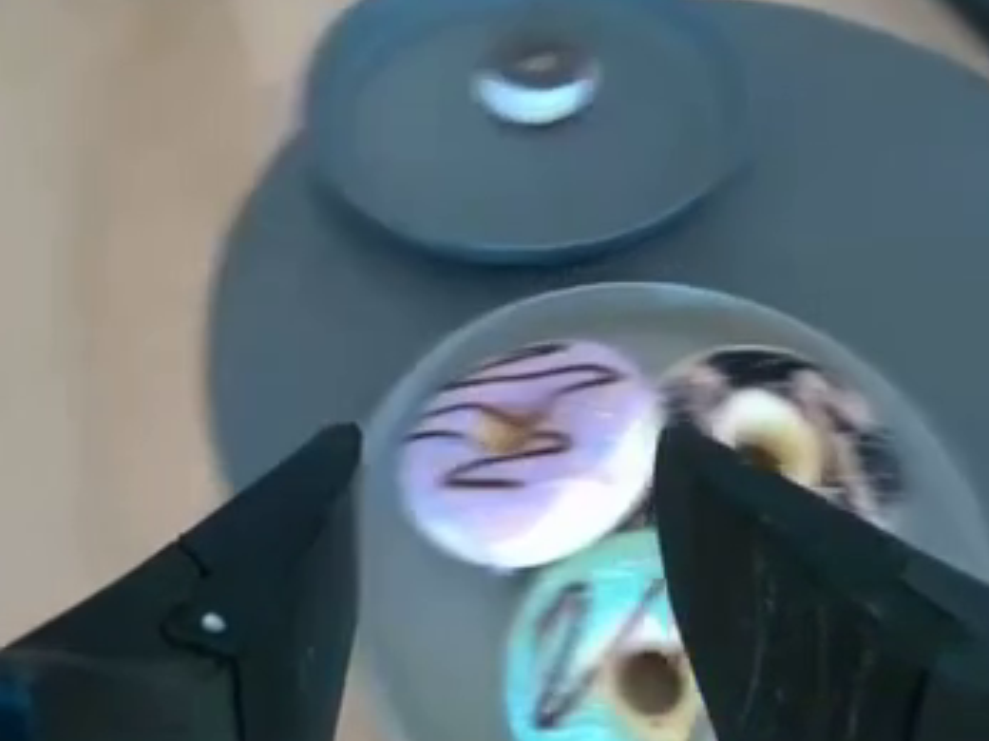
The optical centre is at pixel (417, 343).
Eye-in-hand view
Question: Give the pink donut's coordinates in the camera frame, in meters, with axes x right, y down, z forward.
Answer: (0.033, 0.033, 0.269)

